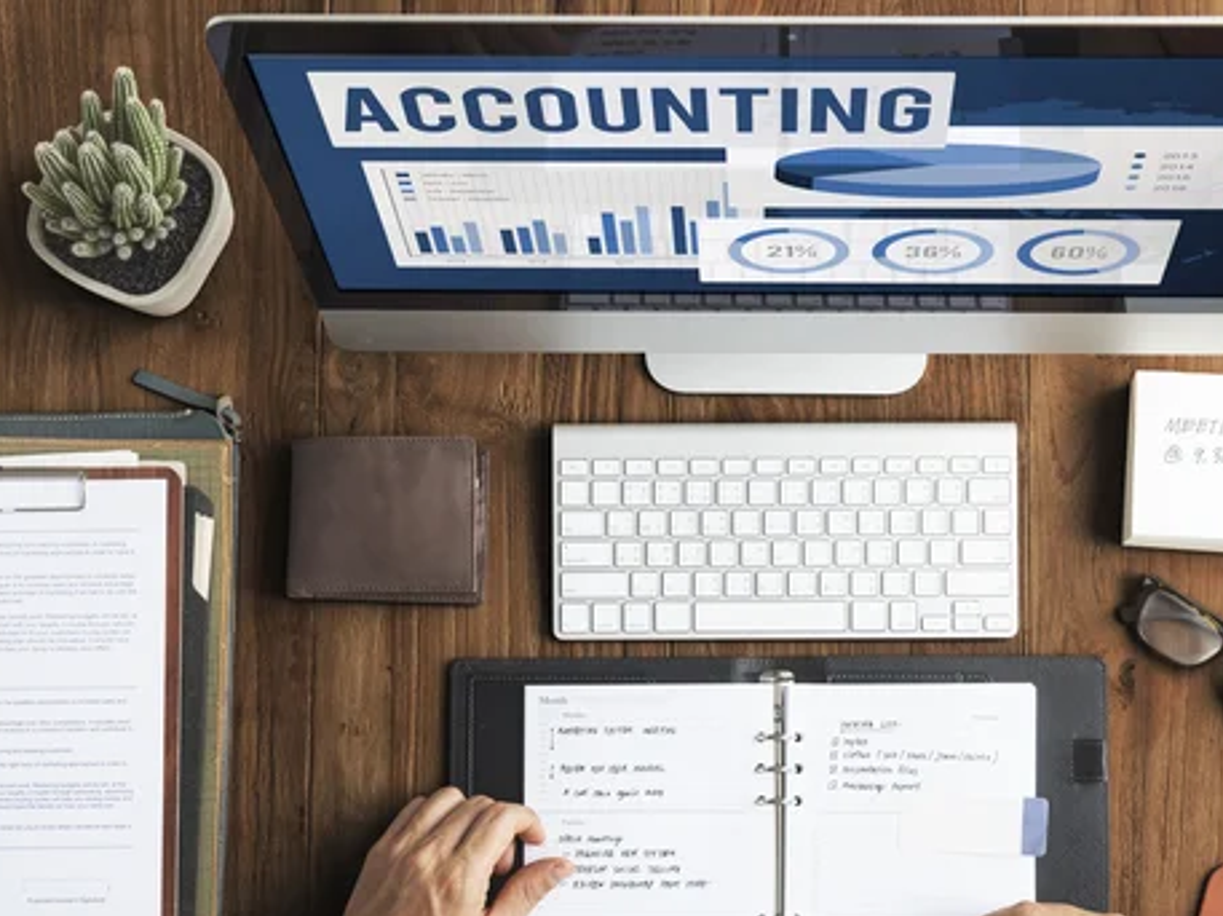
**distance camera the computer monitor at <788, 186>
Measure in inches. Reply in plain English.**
From the viewpoint of this photo, the computer monitor at <788, 186> is 46.7 in away.

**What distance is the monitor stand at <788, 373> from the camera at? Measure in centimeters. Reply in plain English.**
The camera is separated from the monitor stand at <788, 373> by 135.4 cm.

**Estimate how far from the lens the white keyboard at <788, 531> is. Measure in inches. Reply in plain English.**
The estimated depth of the white keyboard at <788, 531> from the camera is 52.9 in.

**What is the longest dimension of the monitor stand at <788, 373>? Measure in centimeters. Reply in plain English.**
Tip to tip, the monitor stand at <788, 373> measures about 16.6 cm.

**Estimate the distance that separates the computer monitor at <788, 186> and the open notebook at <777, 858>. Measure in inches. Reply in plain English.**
The real-world distance between the computer monitor at <788, 186> and the open notebook at <777, 858> is approximately 15.8 in.

